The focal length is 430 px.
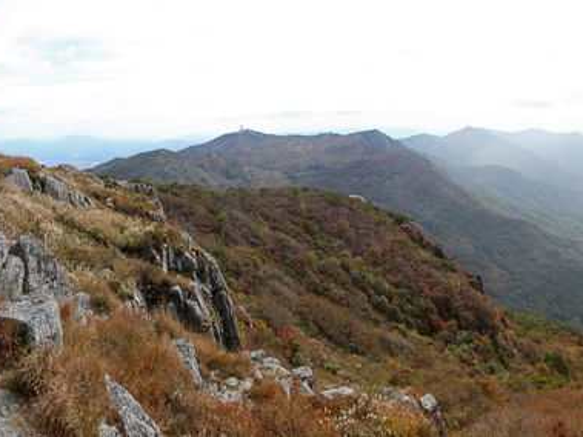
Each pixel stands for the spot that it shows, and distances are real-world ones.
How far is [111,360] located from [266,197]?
48.7 meters

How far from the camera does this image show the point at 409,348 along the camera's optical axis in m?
22.2

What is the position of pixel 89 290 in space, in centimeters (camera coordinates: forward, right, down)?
(963, -415, 151)

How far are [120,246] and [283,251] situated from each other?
68.4ft

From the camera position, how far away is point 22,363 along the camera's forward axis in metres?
5.79

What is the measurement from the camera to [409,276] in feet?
113

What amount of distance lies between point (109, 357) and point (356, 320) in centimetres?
1868

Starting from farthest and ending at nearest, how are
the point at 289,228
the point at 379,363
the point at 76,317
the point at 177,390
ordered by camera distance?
1. the point at 289,228
2. the point at 379,363
3. the point at 76,317
4. the point at 177,390

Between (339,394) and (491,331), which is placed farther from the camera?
(491,331)

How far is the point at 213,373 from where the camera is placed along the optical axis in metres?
8.91

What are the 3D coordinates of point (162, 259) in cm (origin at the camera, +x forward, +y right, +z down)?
(1483, -415, 136)

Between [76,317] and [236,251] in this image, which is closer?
[76,317]

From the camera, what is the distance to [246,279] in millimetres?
25413

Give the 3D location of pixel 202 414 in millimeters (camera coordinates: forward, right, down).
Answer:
(6478, -1255, 2881)

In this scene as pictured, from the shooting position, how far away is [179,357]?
7.69 m

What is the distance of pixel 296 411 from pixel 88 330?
12.0ft

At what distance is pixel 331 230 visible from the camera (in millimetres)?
44643

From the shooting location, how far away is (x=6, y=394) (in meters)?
5.47

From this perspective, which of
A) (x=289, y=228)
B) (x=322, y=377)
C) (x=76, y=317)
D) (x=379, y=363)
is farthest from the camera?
(x=289, y=228)

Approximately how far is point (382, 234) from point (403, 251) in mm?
4766

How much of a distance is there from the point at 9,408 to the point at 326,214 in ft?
147

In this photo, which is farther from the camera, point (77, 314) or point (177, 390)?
point (77, 314)

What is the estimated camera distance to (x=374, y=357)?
2004 centimetres
